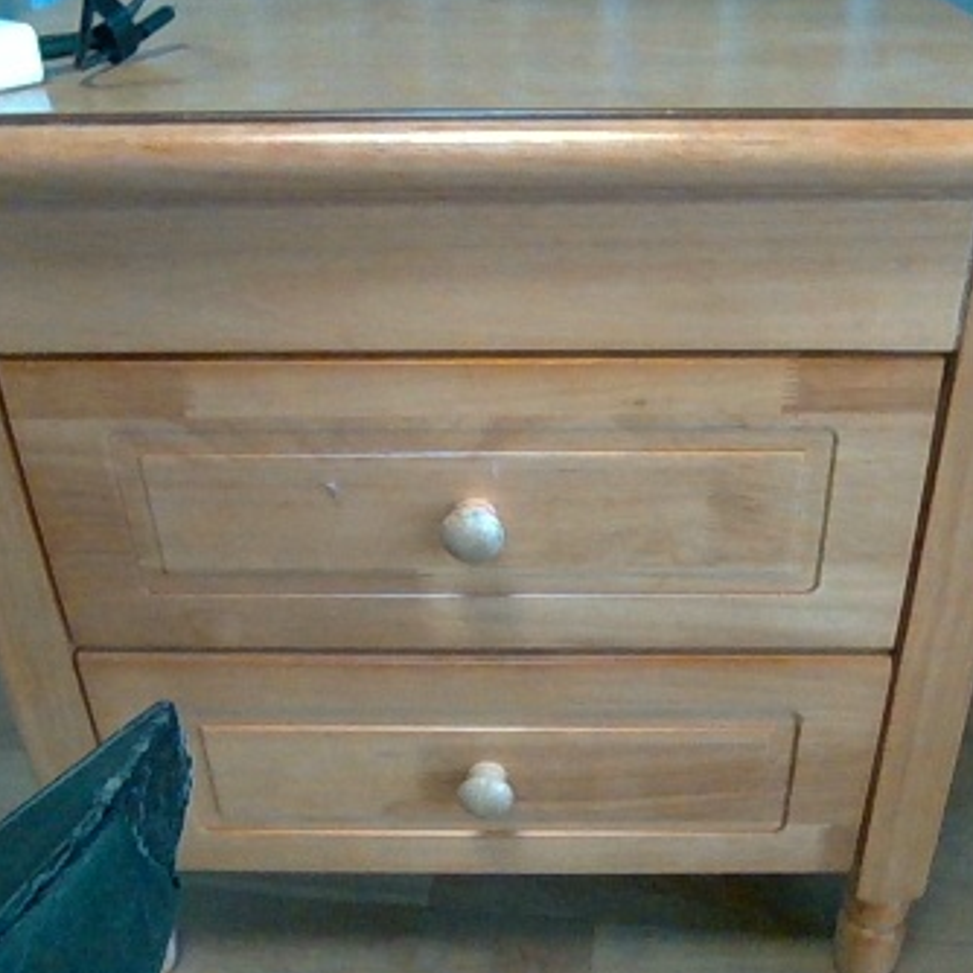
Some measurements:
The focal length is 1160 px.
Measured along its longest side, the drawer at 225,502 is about 0.365m.
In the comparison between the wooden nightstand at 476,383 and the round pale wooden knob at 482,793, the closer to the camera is the wooden nightstand.
